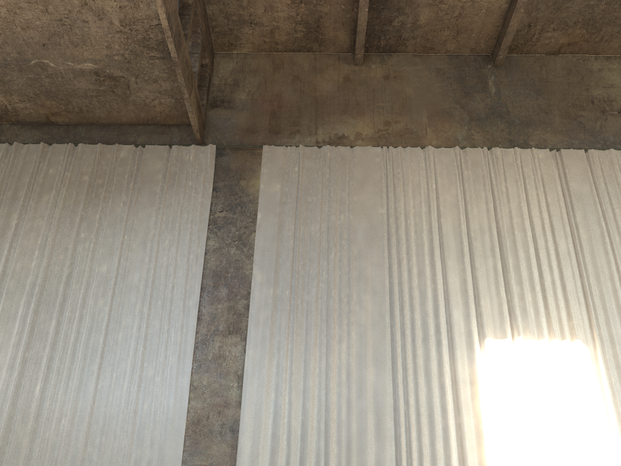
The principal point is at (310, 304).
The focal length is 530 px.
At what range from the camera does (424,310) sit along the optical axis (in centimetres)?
957

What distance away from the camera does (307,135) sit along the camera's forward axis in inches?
451

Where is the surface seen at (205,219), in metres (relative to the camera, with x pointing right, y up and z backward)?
(-2.06, 1.68, -10.43)

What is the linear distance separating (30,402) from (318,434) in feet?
15.9

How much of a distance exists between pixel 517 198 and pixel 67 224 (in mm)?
8833

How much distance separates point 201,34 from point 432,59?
523 cm

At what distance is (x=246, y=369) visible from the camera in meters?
9.14

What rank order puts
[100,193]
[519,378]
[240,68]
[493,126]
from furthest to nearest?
[240,68] > [493,126] > [100,193] > [519,378]

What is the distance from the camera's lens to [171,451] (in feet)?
28.2

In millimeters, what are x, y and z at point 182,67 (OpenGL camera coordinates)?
(-2308, 4271, -9591)

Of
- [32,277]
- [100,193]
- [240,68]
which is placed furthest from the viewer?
[240,68]

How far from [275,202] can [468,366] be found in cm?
480

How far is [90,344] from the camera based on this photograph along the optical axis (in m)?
9.39

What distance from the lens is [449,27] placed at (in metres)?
11.7

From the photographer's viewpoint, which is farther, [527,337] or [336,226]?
[336,226]

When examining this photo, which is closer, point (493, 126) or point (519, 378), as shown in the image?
point (519, 378)

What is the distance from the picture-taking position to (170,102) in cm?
1099

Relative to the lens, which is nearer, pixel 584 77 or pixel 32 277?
pixel 32 277

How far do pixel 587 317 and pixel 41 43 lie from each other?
11068 mm

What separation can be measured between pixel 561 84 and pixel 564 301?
18.2 ft

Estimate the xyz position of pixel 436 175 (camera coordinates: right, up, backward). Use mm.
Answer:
(2557, 2628, -10776)

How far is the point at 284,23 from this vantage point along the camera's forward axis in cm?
1175

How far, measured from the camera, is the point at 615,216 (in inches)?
407
